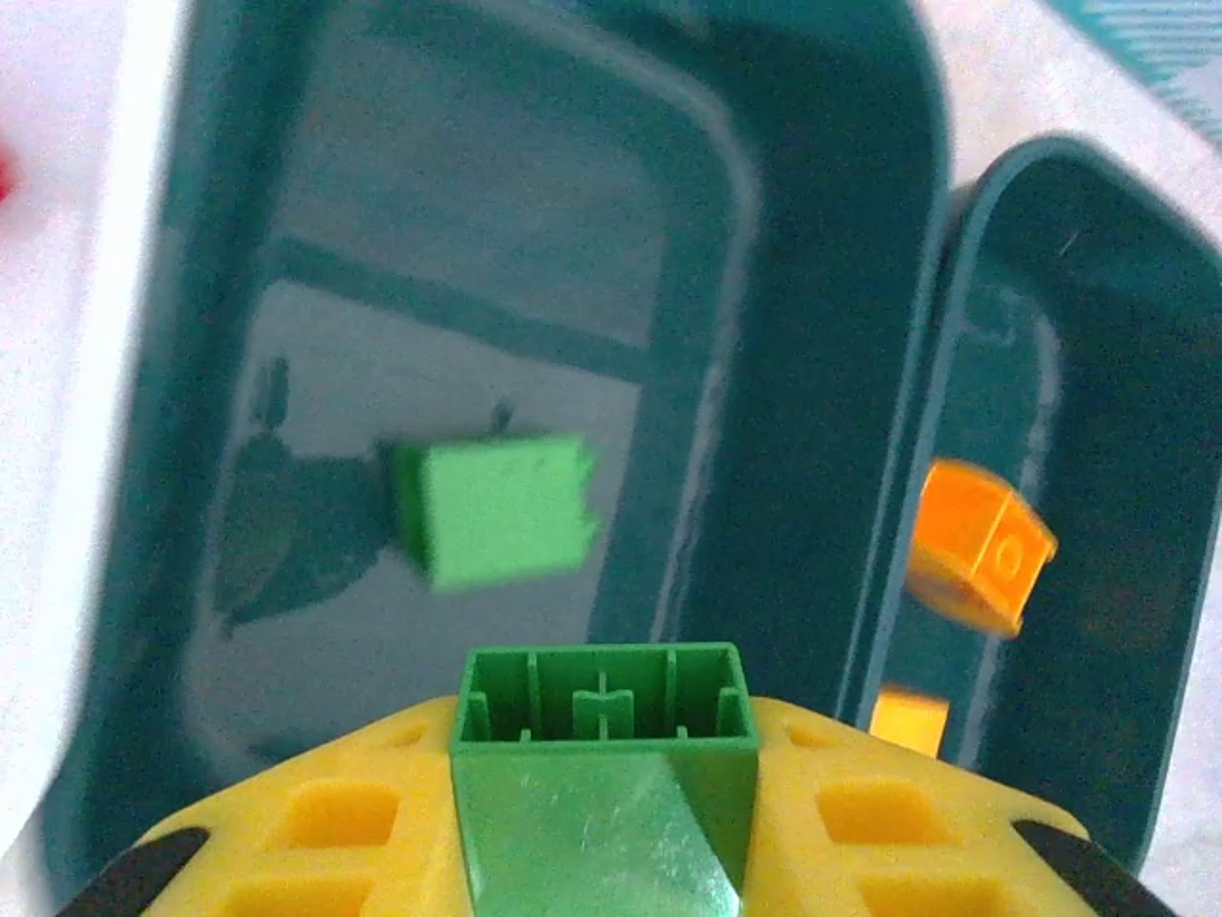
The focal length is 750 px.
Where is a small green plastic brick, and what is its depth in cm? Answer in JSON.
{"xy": [493, 511], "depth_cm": 17.0}
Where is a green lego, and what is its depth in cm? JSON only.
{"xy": [604, 763], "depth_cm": 7.3}
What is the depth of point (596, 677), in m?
0.088
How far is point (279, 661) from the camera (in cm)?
18.2
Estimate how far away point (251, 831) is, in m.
0.062
